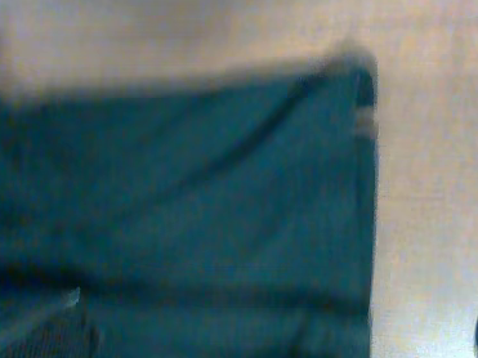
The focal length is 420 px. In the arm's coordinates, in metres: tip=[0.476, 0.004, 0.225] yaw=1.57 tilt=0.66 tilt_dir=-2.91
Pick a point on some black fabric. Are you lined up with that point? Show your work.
Black fabric: at (179, 202)
Spot straight below the gripper: (338, 271)
Gap right in the picture ≈ -0.132 m
Gap up in the picture ≈ 0.055 m
Picture right, in the arm's axes = (cos(yaw), sin(yaw)) = (cos(1.57), sin(1.57)) = (0.001, 1.000)
Picture up, in the arm's axes = (-sin(yaw), cos(yaw)) = (-1.000, 0.001)
Move = gap right · picture right + gap up · picture up = -0.132 · (0.001, 1.000) + 0.055 · (-1.000, 0.001) = (-0.055, -0.132) m
New position = tip + move = (0.476, 0.004) + (-0.055, -0.132) = (0.421, -0.128) m
Distance to move = √((-0.055)² + (-0.132)²) = 0.143 m
Lined up (within 0.02 m)? 0.143 ≥ 0.02, so no
